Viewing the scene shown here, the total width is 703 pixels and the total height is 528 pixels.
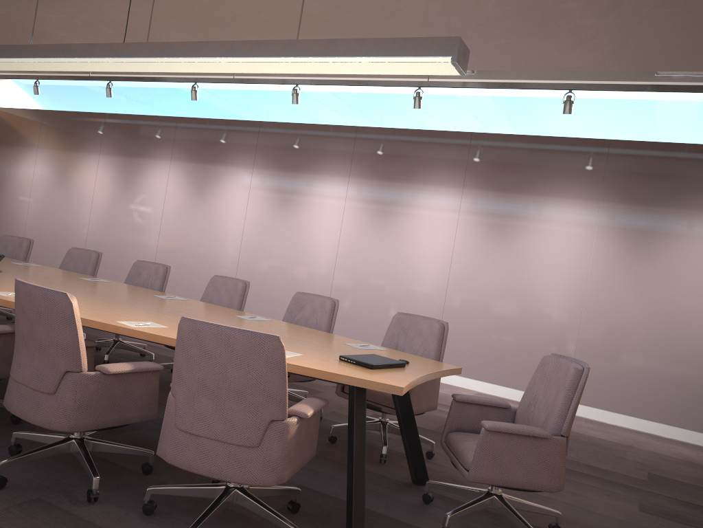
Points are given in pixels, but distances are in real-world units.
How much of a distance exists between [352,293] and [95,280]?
341cm

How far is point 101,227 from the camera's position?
9.96m

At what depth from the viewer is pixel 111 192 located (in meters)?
9.91

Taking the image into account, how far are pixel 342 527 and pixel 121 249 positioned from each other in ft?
25.7

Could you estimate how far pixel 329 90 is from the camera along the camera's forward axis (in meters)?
8.64

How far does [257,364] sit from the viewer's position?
2.43 m

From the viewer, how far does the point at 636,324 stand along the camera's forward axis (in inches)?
254

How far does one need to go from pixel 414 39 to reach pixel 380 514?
2536 millimetres

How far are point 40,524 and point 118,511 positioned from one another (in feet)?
1.08

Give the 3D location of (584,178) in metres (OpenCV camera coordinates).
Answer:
(2.59, -0.95, 6.77)

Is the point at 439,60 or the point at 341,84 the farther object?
the point at 341,84

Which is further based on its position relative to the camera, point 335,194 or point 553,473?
point 335,194

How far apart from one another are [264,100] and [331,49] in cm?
584

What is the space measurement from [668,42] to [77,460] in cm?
453

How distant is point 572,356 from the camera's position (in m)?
6.71

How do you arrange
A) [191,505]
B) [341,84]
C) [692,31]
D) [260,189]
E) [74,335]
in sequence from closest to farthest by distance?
[74,335] < [191,505] < [692,31] < [341,84] < [260,189]

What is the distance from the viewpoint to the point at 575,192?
6799 millimetres

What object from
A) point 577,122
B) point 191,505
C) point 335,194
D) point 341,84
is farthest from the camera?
point 335,194

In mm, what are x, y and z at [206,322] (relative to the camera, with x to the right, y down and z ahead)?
(-586, 237, 2455)

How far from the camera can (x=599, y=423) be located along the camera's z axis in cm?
640

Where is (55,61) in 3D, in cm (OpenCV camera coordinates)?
(-222, -151, 456)

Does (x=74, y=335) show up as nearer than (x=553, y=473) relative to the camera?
Yes

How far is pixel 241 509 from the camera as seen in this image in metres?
2.98
